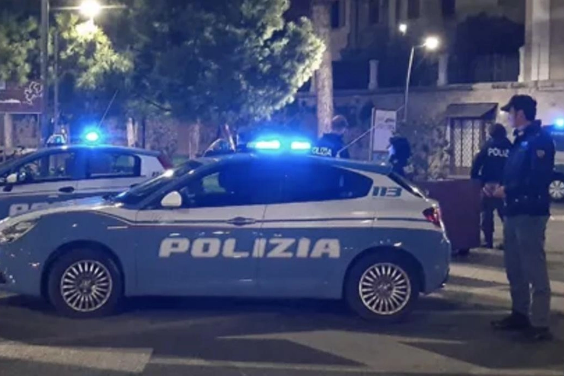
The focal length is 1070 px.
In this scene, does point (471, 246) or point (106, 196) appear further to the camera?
point (471, 246)

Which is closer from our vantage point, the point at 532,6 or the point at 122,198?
the point at 122,198

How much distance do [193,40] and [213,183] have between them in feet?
56.9

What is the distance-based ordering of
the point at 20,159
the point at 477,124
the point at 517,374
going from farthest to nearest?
the point at 477,124, the point at 20,159, the point at 517,374

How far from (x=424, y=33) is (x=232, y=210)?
3563cm

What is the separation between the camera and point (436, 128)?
3453 cm

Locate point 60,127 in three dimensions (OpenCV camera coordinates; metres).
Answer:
(-6.00, -1.66, 29.05)

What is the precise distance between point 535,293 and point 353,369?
1.87 meters

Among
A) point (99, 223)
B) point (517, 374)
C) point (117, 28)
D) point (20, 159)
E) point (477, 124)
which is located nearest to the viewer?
point (517, 374)

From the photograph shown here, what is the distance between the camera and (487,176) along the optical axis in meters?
14.2

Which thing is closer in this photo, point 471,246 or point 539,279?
point 539,279

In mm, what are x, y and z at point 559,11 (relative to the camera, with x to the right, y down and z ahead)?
(9483, -6045, 36562)

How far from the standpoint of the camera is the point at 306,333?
366 inches

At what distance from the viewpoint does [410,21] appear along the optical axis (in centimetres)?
4491

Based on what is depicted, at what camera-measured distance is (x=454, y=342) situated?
899 centimetres

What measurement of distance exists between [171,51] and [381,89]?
12744 millimetres

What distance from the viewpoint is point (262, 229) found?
9.76 metres

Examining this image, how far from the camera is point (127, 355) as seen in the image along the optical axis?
27.3 ft

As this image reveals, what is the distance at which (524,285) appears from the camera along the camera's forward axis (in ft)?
30.3

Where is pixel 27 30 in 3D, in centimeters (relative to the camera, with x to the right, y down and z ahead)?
(-711, -440, 2983)

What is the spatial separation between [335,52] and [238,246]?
3952 centimetres

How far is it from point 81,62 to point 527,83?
45.4 feet

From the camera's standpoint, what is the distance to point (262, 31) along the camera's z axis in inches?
1080
